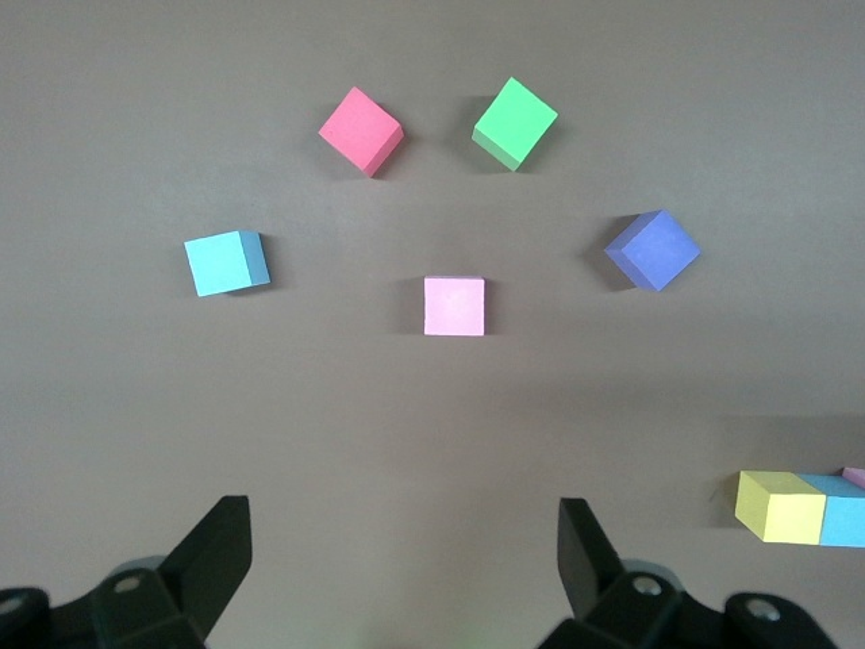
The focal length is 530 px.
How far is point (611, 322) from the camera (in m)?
0.611
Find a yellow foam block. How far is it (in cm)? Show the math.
Position in the image: (779, 506)
Opposite edges: (778, 541), (782, 472)
Apparent size = sqrt((782 - 778)^2 + (541 - 472)^2) = 69 px
Physical size: about 8.1 cm
Distance from the camera = focal length * physical size / apparent size = 530 * 8.1 / 69 = 62.2 cm
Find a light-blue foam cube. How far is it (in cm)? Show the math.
Position in the image: (845, 499)
Opposite edges: (831, 476), (831, 545)
Apparent size = 545 - 476 = 69 px
Physical size: about 7.8 cm
Distance from the camera = focal length * physical size / apparent size = 530 * 7.8 / 69 = 59.9 cm
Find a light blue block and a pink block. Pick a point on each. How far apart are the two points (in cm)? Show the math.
Light blue block: pixel (226, 262), depth: about 54.7 cm
Pink block: pixel (361, 131), depth: about 52.7 cm
Difference across the image: about 19.4 cm
Depth difference = 54.7 - 52.7 = 2.0 cm
Distance = sqrt(difference across the image^2 + depth difference^2) = sqrt(19.4^2 + 2.0^2) = 19.5 cm
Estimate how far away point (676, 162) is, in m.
0.583
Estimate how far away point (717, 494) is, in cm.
64.3
